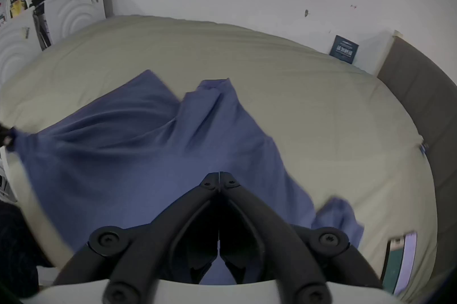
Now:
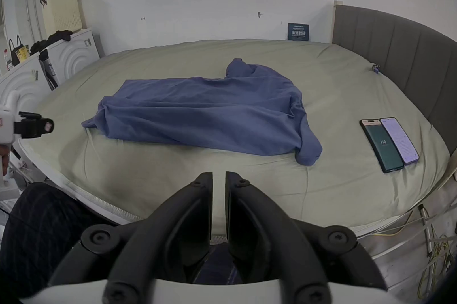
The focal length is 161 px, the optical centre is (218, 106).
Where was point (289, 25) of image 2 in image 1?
[337, 38]
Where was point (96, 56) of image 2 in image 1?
[101, 15]
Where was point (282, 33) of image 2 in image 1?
[325, 45]
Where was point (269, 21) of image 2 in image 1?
[315, 26]
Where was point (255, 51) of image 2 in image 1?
[296, 66]
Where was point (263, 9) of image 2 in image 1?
[313, 8]
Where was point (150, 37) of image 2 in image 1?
[165, 5]
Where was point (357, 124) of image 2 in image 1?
[385, 244]
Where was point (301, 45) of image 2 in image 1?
[348, 71]
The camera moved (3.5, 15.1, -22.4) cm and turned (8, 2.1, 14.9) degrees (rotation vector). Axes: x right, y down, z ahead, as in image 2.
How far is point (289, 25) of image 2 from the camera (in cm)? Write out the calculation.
Same point in image 1: (337, 38)
Lens distortion: too large to triangulate
Estimated depth ~ 104.8 cm
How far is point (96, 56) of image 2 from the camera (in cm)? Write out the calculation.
Same point in image 1: (101, 15)
Lens distortion: too large to triangulate
Estimated depth ~ 127.7 cm
